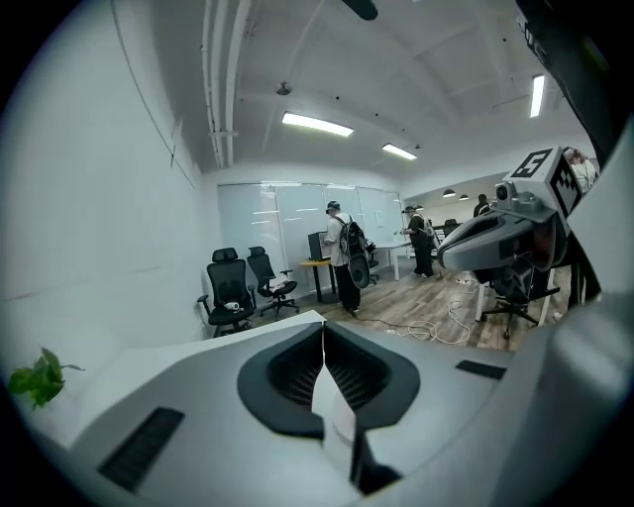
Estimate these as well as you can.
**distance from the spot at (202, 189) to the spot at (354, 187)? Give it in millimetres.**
3351 millimetres.

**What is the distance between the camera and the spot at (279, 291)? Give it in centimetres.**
216.4 centimetres.

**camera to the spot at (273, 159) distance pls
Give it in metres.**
2.673 metres.

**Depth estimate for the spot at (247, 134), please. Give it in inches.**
92.8 inches.

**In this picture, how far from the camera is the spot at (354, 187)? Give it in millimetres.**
3652 millimetres.

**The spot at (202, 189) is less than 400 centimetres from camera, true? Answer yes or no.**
Yes.

